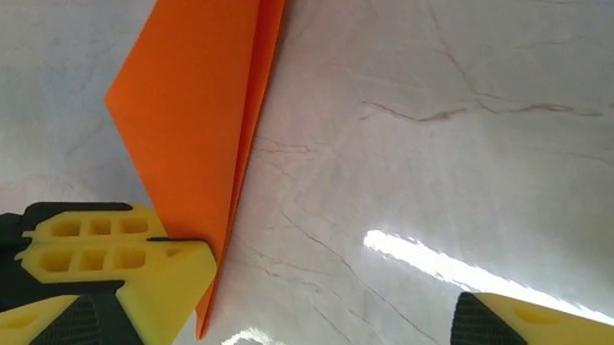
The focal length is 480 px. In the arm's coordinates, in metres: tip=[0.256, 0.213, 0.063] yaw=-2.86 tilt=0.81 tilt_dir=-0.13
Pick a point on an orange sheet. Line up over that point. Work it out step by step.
Orange sheet: at (187, 93)
Going straight down, the gripper lands at: (415, 240)
Error right in the picture ≈ -0.064 m
Error up in the picture ≈ 0.039 m
Picture right, in the arm's axes = (cos(yaw), sin(yaw)) = (cos(-2.86), sin(-2.86)) = (-0.961, -0.278)
Picture up, in the arm's axes = (-sin(yaw), cos(yaw)) = (0.278, -0.961)
Move = error right × picture right + error up × picture up = -0.064 × (-0.961, -0.278) + 0.039 × (0.278, -0.961) = (0.072, -0.020) m
Goal = tip + move = (0.256, 0.213) + (0.072, -0.020) = (0.328, 0.193) m
Distance to move = √(0.072² + (-0.020)²) = 0.075 m
Already lined up (within 0.02 m)? 0.075 ≥ 0.02, so no
